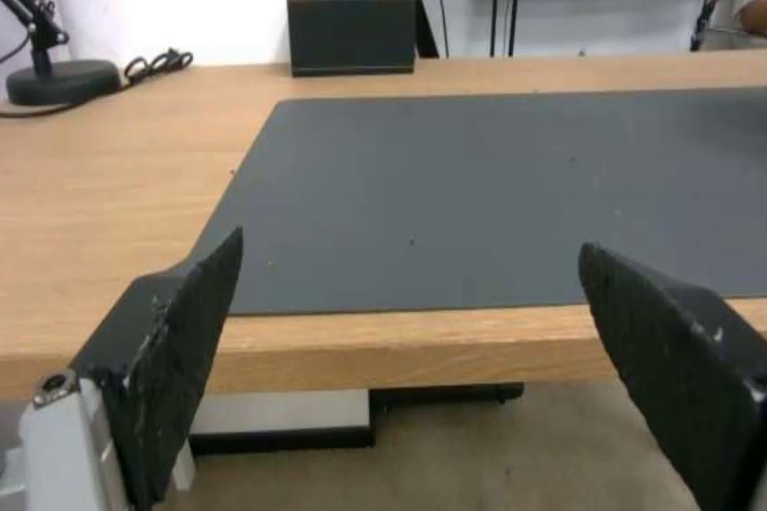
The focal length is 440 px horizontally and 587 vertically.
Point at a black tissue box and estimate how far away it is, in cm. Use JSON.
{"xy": [347, 31], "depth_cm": 69.0}
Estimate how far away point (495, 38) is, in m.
2.96
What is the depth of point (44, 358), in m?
0.24
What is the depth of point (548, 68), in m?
0.72
